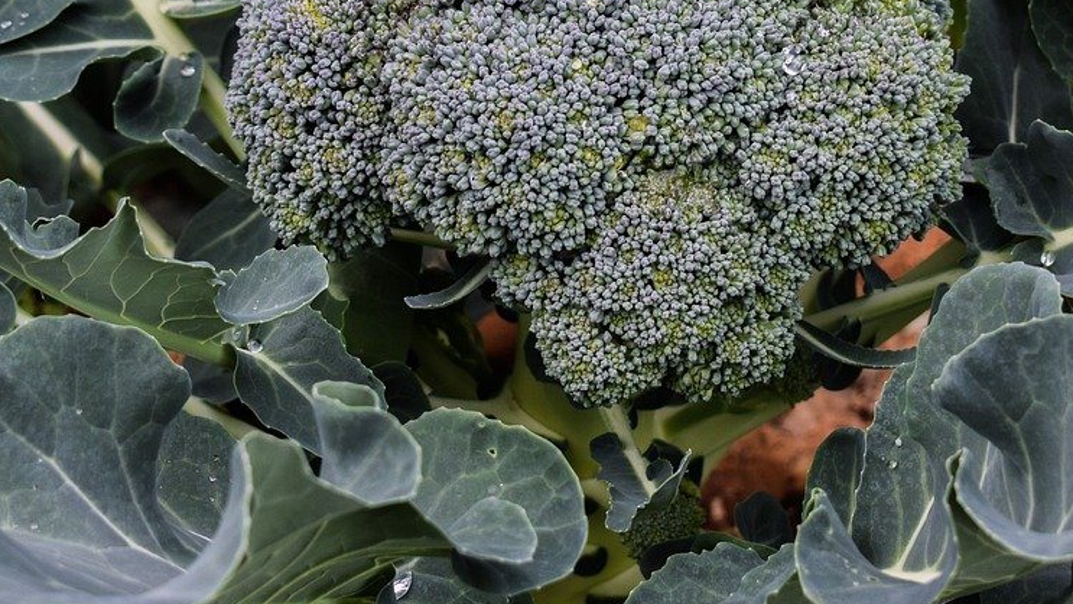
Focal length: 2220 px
depth at the large green leaf near (172, 496): 0.452 meters
distance from camera to the broccoli floret near (618, 67): 0.490 meters
